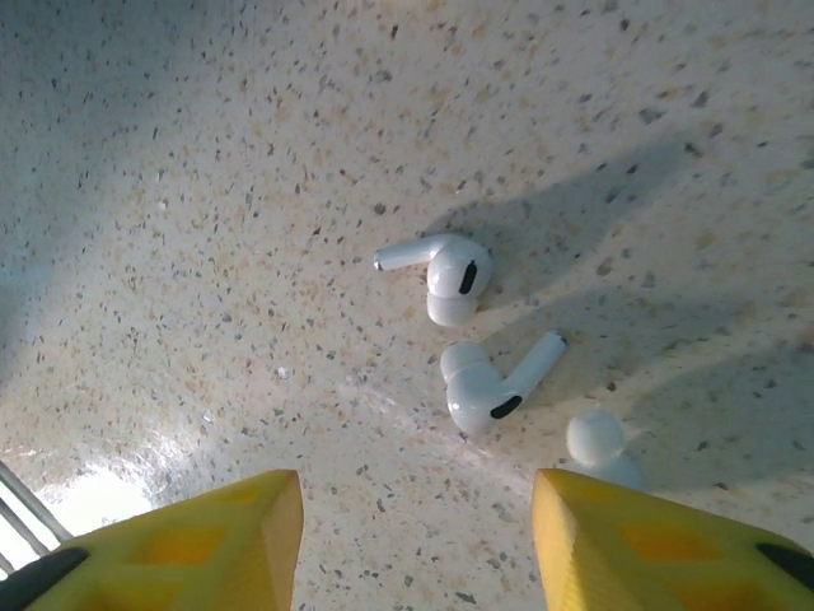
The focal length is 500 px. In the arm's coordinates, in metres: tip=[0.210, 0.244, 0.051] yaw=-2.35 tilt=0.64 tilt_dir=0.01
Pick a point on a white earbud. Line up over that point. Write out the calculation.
White earbud: at (459, 273)
Spot straight below the gripper: (490, 438)
Offset right in the image ≈ -0.002 m
Offset up in the image ≈ 0.043 m
Image right, in the arm's axes = (cos(yaw), sin(yaw)) = (cos(-2.35), sin(-2.35)) = (-0.703, -0.711)
Image up, in the arm's axes = (-sin(yaw), cos(yaw)) = (0.711, -0.703)
Move = offset right · image right + offset up · image up = -0.002 · (-0.703, -0.711) + 0.043 · (0.711, -0.703) = (0.032, -0.029) m
Goal = tip + move = (0.210, 0.244) + (0.032, -0.029) = (0.242, 0.215) m
Length of the move = √(0.032² + (-0.029)²) = 0.043 m
Lined up already (within 0.02 m)? 0.043 ≥ 0.02, so no
